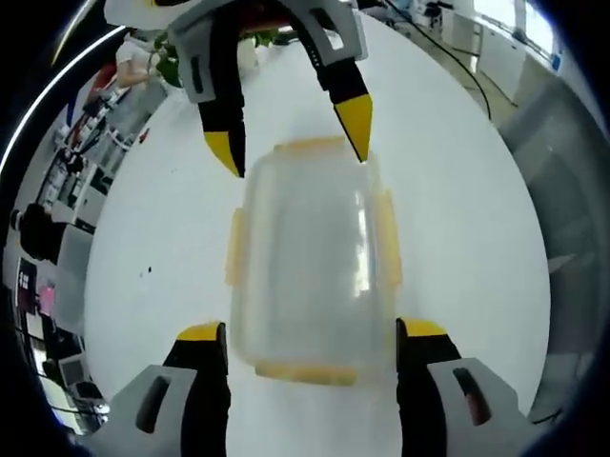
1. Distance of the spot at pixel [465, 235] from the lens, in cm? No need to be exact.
16 cm.
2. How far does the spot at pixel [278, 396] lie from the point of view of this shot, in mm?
150 mm.
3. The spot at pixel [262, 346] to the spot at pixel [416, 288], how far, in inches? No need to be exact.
6 in.
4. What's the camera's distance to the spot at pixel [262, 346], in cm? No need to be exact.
18 cm.
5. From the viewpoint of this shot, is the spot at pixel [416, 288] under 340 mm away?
Yes.
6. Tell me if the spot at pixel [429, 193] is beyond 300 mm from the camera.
No.
